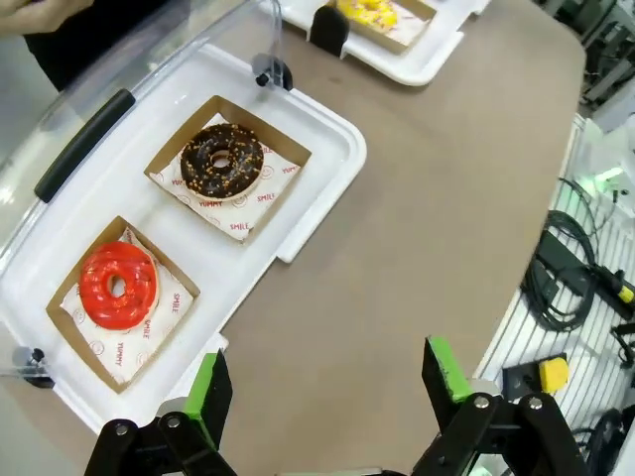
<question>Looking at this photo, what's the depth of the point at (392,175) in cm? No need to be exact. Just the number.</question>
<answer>43</answer>
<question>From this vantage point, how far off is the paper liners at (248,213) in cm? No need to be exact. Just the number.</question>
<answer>39</answer>
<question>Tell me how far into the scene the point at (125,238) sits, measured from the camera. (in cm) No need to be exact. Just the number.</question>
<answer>36</answer>
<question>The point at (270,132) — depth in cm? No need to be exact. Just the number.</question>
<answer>39</answer>
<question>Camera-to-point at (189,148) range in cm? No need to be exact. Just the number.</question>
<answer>38</answer>
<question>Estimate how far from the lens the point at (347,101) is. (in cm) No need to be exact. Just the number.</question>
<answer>45</answer>
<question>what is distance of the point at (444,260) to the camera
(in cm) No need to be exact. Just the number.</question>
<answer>41</answer>
